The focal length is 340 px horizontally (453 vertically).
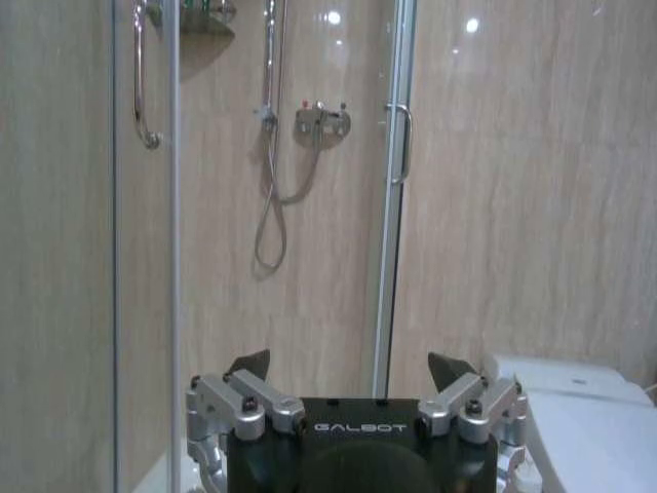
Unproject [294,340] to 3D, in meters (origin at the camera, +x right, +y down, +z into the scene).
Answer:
(-0.165, 0.279, 1.346)

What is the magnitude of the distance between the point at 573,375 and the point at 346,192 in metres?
0.904

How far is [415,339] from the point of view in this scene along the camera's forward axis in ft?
4.312

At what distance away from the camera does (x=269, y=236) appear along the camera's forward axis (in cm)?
132.0

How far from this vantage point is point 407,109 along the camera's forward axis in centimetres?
86.3

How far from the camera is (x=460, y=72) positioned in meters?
1.231

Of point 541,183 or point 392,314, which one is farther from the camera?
point 541,183

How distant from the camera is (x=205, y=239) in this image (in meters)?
1.336

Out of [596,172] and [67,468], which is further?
[596,172]

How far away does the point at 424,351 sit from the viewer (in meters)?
1.312

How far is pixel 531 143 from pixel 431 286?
539mm

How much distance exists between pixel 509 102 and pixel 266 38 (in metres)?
0.926

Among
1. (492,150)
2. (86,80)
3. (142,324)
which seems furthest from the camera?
(492,150)

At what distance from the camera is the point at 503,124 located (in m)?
1.237

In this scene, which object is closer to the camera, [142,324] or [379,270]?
[379,270]

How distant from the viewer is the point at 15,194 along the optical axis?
2.285 feet

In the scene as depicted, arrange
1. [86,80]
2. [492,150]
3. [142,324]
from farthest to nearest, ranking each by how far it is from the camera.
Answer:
[492,150]
[142,324]
[86,80]

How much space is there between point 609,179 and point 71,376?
1804 millimetres

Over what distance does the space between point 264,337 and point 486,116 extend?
107.0 centimetres

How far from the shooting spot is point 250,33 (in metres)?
1.263

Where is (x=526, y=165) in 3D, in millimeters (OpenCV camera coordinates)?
(715, -232, 1243)

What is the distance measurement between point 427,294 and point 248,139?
2.726ft

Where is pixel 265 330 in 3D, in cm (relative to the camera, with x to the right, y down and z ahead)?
(-28.3, 24.8, 135.0)
